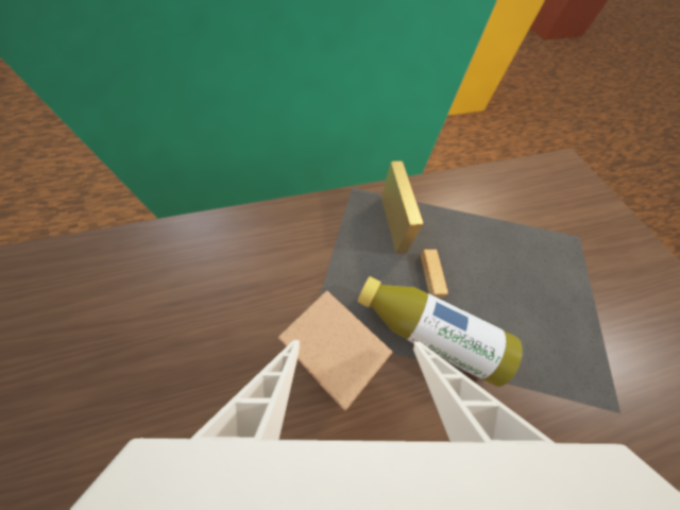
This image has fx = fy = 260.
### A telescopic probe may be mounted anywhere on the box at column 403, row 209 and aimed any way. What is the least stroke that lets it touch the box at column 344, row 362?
about 5 inches

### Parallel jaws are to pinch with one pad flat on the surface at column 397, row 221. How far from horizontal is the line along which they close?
about 0°

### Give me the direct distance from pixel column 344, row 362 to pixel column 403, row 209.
about 8 inches

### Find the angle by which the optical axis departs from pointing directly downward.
about 28°

